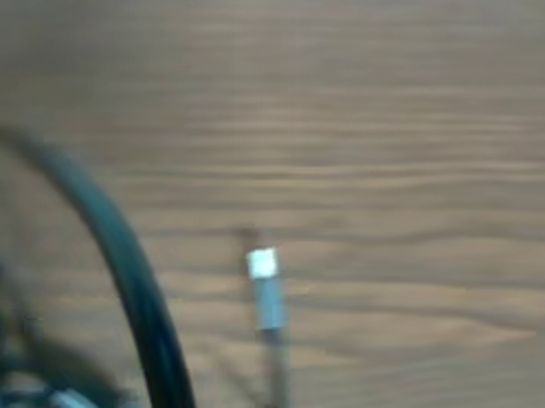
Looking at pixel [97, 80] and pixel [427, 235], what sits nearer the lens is pixel [97, 80].
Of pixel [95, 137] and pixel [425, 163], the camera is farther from pixel [425, 163].
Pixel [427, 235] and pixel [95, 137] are 16cm apart.
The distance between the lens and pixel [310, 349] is 32cm.
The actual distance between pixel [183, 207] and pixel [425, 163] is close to 13cm.
